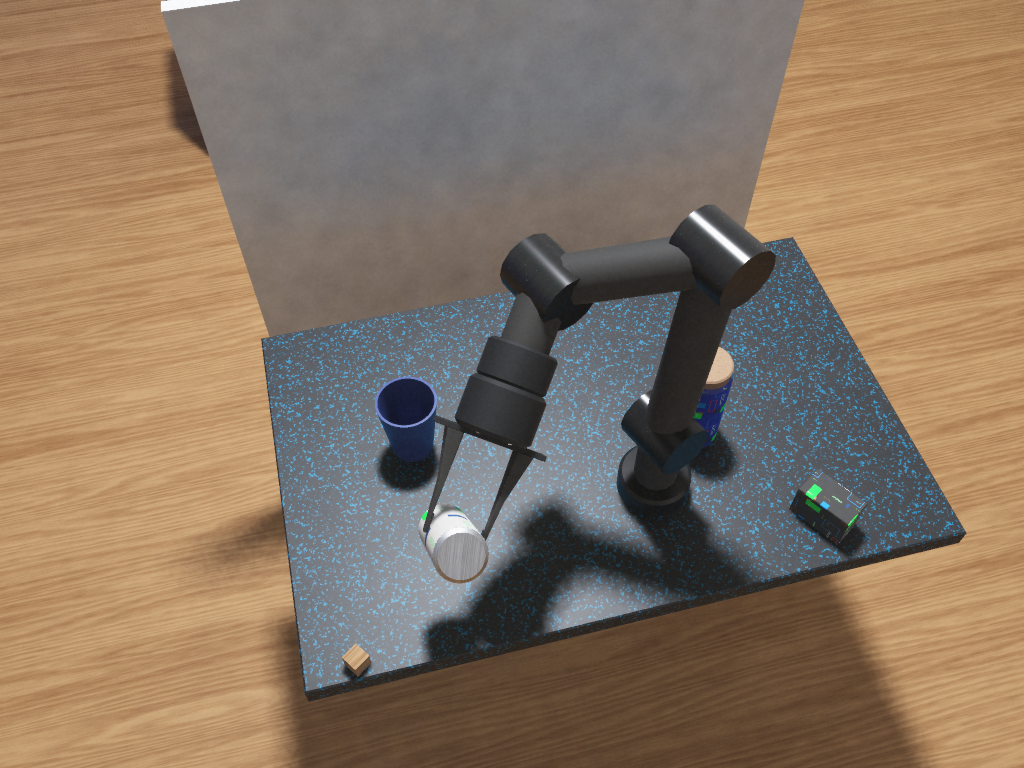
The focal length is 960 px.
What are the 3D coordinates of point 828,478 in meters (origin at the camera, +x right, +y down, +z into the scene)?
(0.379, 0.113, 1.156)

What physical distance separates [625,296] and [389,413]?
40.7 cm

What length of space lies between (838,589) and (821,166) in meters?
1.217

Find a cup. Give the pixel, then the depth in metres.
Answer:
(408, 410), 1.232 metres

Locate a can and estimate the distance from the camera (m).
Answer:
(454, 544), 0.895 m

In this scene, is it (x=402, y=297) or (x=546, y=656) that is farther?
(x=546, y=656)

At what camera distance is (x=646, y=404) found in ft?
3.574

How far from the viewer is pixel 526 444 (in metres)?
0.944

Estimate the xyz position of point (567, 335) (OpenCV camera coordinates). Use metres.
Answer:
(0.078, -0.068, 1.352)

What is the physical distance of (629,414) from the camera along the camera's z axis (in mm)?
1098

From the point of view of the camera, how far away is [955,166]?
2557 millimetres

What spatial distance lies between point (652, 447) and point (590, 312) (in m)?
0.346

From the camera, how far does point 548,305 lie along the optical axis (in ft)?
3.038

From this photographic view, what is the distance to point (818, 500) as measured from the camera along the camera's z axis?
1.138 metres

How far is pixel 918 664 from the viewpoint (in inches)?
69.57

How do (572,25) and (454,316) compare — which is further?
(454,316)

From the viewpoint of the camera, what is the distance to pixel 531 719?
171.2cm

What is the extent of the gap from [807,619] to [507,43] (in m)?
1.193

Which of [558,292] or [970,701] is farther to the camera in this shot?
[970,701]
